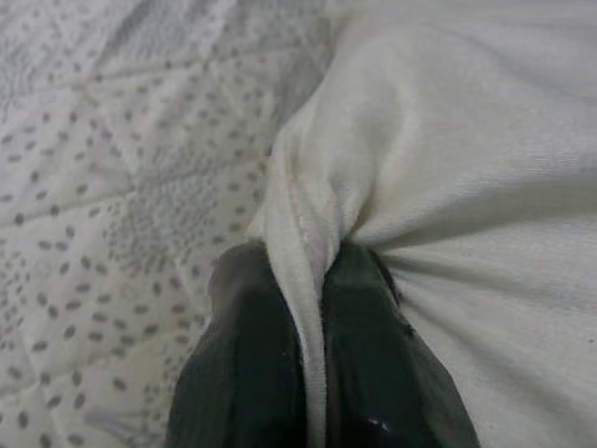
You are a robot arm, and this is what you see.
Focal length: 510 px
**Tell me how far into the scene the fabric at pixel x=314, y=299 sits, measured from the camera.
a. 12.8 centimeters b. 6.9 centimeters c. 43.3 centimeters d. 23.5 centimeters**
b

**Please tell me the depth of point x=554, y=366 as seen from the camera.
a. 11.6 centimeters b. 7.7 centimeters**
b

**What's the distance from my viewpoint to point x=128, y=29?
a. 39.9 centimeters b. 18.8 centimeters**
a

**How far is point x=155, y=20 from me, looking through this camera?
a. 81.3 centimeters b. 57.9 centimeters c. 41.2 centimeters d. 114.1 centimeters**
c

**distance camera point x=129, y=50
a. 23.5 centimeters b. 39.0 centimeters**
b

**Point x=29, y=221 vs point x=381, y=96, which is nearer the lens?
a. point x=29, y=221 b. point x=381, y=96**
b

